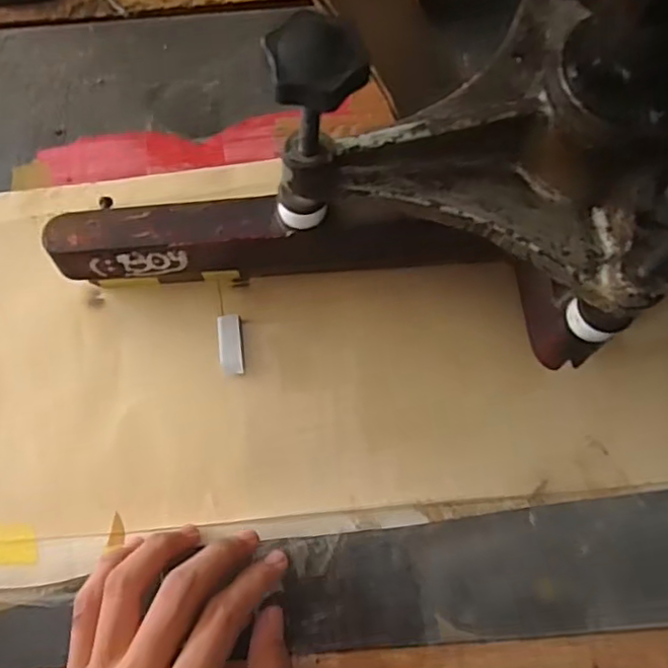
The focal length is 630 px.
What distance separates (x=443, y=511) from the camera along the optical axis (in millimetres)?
320

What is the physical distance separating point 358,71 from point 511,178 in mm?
92

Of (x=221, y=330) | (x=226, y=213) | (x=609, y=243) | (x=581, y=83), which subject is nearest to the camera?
(x=581, y=83)

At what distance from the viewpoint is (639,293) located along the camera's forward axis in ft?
0.803

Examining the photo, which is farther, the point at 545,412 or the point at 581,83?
the point at 545,412

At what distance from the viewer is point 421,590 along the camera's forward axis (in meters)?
0.308

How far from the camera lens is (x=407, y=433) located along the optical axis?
33.0cm

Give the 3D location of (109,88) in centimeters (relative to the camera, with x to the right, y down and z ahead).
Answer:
(-15.0, -16.1, 40.1)

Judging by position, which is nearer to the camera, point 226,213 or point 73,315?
point 226,213

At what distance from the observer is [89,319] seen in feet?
1.111

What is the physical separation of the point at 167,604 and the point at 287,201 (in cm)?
17.9

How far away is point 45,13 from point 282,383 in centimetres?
32.3

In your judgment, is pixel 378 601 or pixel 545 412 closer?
pixel 378 601

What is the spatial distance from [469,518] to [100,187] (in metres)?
0.280

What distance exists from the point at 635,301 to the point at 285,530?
0.184 m

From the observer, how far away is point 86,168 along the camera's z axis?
0.378 m

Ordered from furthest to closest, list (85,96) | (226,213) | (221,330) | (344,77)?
(85,96) → (221,330) → (226,213) → (344,77)

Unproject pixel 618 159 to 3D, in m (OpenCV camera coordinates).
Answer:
(0.100, -0.063, 0.241)

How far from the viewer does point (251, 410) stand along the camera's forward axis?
0.326 meters

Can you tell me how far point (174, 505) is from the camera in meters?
0.307

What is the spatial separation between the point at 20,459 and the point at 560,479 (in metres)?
0.275

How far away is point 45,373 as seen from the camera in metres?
0.326

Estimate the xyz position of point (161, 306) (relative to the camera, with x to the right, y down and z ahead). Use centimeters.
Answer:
(-9.9, -1.5, 34.4)
